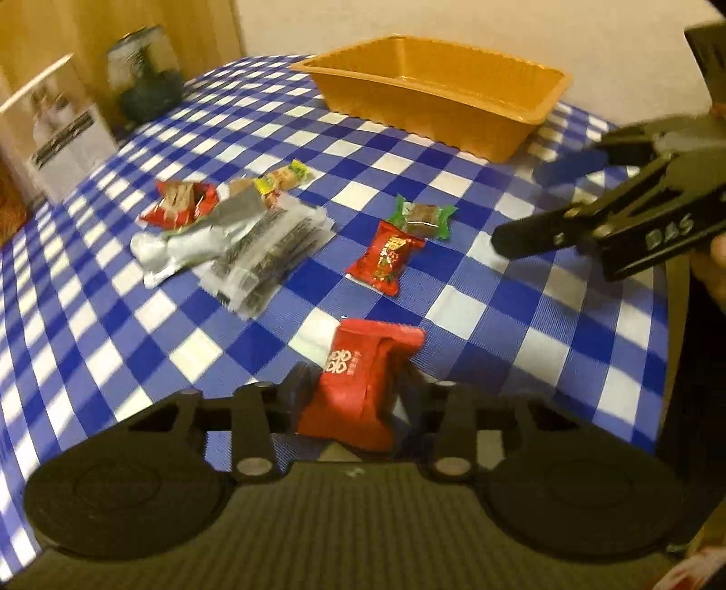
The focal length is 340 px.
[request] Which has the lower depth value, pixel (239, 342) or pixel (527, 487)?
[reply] pixel (527, 487)
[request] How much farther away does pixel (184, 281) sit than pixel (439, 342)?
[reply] Pixel (184, 281) is farther by 4.9 centimetres.
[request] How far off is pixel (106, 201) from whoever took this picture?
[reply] Its depth is about 31.1 centimetres.
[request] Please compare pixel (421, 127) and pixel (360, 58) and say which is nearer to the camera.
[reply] Should be pixel (421, 127).
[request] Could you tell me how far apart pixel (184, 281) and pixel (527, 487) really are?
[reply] 23.6 centimetres
